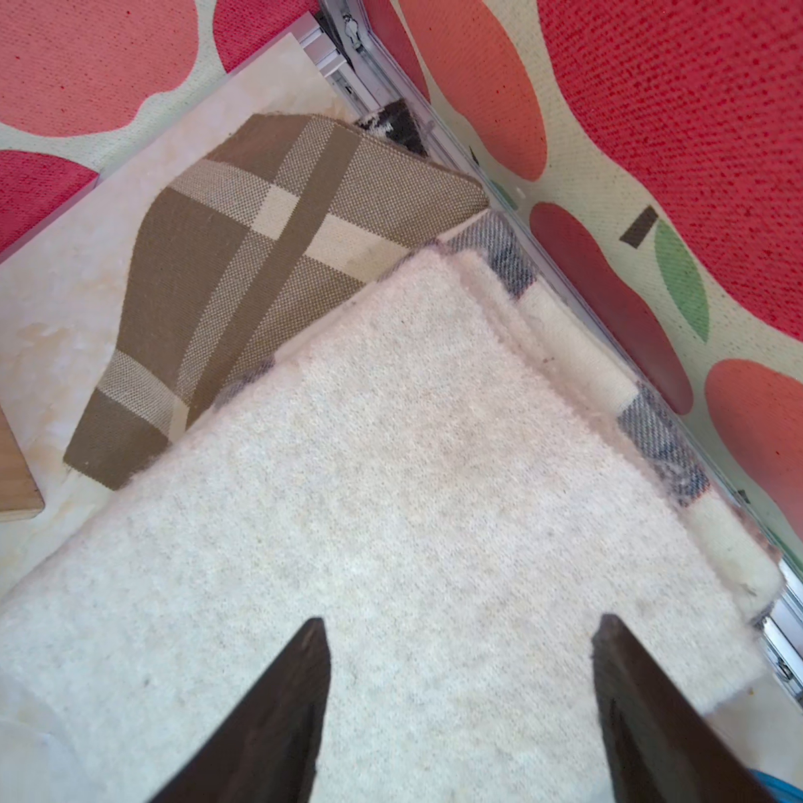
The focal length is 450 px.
**Question:** What's the along-axis gap between the gripper tips and the tan plaid scarf at (303, 207)? A rough figure will do.
**Answer:** 258 millimeters

**Question:** Does the tan plaid scarf at (303, 207) lie on the left-hand or right-hand side of the gripper?
**Answer:** left

**Question:** From the camera's perspective on the wrist, up or down to point at the tan plaid scarf at (303, 207)?
**Answer:** up

